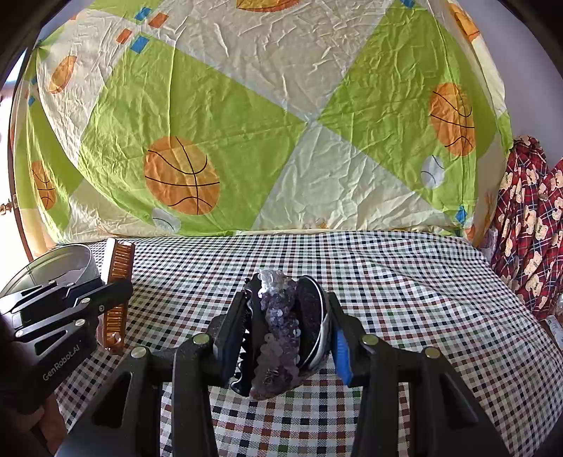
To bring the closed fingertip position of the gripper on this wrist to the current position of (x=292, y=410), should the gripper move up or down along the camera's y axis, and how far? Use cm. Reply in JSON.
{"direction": "down", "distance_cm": 9.3}

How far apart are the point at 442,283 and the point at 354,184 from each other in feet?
0.75

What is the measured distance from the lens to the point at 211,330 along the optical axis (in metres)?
0.08

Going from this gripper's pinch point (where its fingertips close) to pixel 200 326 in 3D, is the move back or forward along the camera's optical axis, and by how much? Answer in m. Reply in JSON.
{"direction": "forward", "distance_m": 0.085}

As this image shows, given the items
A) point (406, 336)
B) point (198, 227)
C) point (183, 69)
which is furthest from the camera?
point (198, 227)

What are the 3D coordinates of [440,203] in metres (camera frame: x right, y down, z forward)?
(0.323, -0.080, 0.357)

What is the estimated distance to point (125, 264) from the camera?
142 millimetres

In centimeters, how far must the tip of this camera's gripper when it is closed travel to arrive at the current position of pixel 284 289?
2.5

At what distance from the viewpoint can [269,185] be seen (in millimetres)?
370

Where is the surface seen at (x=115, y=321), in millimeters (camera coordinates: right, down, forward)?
(-139, 65, 130)

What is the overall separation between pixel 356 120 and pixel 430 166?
174mm

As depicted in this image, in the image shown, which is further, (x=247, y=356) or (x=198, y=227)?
(x=198, y=227)

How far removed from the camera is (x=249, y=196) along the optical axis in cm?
38.0

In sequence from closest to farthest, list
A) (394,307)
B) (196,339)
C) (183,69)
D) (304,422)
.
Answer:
1. (196,339)
2. (304,422)
3. (394,307)
4. (183,69)

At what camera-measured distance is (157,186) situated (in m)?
0.35

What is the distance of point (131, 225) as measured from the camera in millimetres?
414

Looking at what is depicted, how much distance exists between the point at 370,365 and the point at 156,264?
370 millimetres

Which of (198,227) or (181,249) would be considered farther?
(198,227)

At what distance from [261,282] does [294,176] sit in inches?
11.24

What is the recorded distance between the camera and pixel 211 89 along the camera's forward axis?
0.922ft

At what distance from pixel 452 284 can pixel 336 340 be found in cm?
29.0

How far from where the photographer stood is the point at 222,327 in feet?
0.27

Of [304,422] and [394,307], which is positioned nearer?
[304,422]

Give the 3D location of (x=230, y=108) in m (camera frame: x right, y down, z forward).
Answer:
(-0.088, -0.221, 0.300)

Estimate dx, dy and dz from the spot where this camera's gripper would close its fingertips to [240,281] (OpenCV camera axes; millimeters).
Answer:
(-61, 18, 160)

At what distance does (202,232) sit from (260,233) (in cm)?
12.2

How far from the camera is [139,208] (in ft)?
1.28
